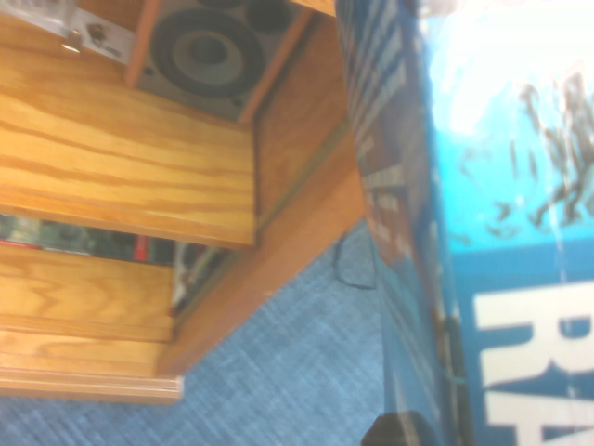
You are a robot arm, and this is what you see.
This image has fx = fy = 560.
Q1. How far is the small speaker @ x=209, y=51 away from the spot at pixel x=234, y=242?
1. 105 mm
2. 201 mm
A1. 2

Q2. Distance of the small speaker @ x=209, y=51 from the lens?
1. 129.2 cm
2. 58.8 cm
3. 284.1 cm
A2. 2

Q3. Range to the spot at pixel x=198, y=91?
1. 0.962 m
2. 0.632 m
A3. 2

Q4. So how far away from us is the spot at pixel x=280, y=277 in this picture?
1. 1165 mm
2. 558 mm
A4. 2

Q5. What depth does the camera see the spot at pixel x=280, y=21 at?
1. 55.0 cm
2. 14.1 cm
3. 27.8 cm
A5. 1

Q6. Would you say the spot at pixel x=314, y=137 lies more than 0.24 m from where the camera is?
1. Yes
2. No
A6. 1

